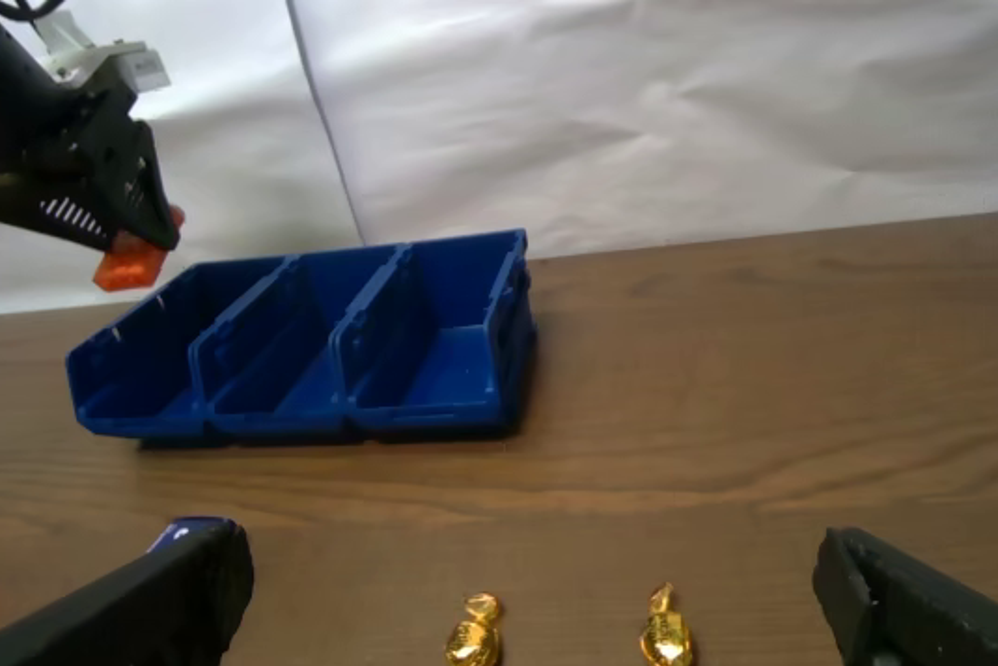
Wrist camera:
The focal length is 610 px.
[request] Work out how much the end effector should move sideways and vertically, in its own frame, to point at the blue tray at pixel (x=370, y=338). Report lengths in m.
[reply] 0.12 m left / 0.11 m down
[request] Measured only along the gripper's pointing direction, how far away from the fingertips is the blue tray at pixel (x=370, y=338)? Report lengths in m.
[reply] 0.28 m
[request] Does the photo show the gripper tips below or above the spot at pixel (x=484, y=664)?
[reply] above
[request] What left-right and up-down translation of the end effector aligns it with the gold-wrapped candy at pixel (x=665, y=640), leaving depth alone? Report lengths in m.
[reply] 0.05 m right / 0.14 m down
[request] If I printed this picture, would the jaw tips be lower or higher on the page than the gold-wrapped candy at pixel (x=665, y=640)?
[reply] higher
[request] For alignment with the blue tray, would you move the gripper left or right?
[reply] left
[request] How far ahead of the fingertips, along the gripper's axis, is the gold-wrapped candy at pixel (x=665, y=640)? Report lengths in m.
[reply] 0.08 m
